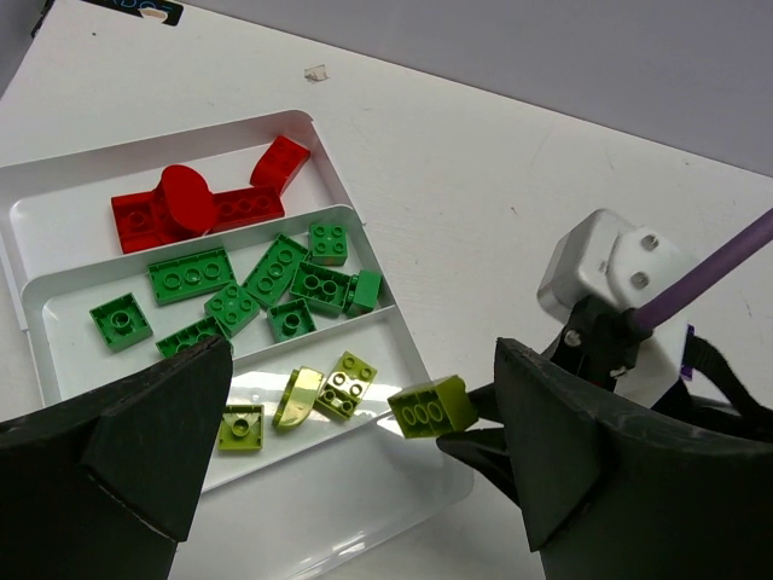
1. gripper has to go left to reach the white tray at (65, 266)?
A) Yes B) No
A) Yes
2. What is the depth gap between the gripper fingertips and the white tray, along the approach direction only?
A) 0.025 meters B) 0.091 meters C) 0.173 meters D) 0.048 meters
C) 0.173 meters
